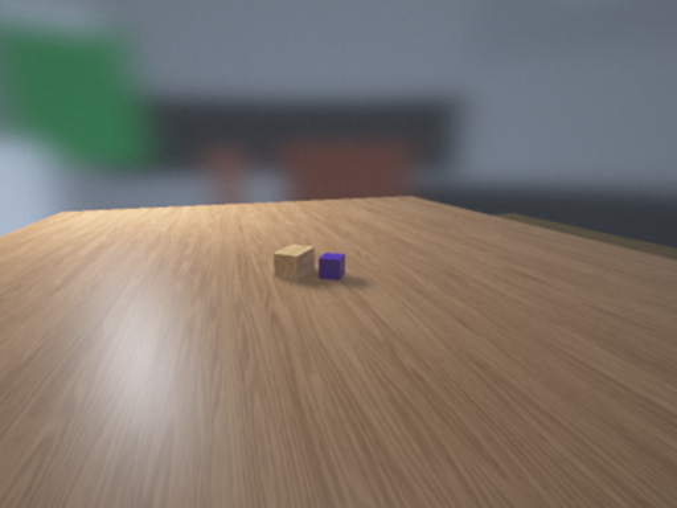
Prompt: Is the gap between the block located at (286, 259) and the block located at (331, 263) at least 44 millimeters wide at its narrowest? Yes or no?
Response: No.

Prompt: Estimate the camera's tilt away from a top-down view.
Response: Approx. 74°.

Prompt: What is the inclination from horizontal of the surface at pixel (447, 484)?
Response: Approx. 0°.

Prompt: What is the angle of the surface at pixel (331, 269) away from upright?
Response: Approx. 0°.

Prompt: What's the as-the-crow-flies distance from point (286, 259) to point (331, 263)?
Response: Approx. 63 millimeters.

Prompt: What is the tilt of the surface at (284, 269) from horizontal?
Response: Approx. 90°.

